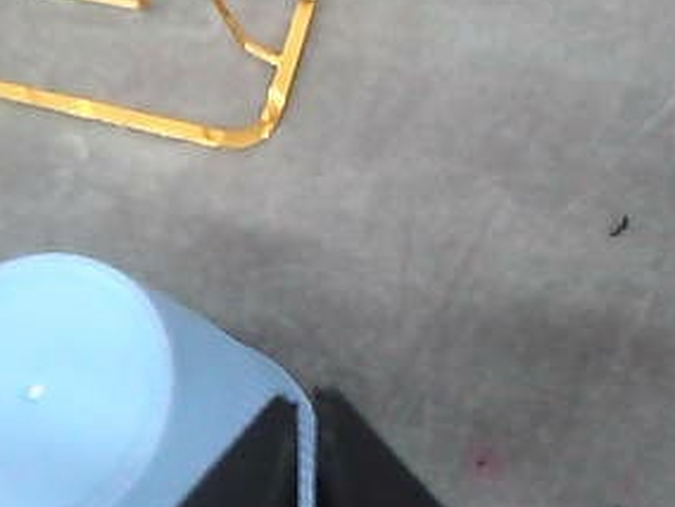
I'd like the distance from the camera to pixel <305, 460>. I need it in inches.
Around 7.8 inches.

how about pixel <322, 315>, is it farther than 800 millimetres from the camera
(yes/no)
no

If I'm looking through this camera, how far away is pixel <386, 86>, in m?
About 0.343 metres.

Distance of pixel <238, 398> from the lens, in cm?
About 24.0 centimetres from the camera.

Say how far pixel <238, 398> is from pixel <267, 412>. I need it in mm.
~123 millimetres

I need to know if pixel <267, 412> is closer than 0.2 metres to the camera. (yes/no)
yes

